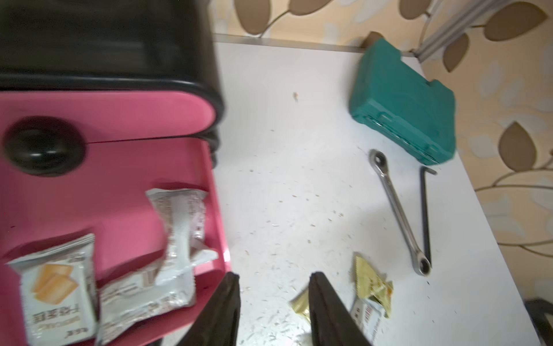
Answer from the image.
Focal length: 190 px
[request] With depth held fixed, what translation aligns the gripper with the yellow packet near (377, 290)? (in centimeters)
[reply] right by 15.0, then down by 18.6
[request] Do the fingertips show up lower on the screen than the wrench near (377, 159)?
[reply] yes
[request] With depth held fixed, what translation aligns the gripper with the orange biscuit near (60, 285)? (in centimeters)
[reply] left by 17.4, then down by 5.8
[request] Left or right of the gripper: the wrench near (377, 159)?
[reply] right
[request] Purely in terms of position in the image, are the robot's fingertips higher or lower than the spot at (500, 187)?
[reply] lower
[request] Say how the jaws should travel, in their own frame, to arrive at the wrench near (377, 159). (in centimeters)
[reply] right by 20.8, then down by 6.8, then forward by 30.1
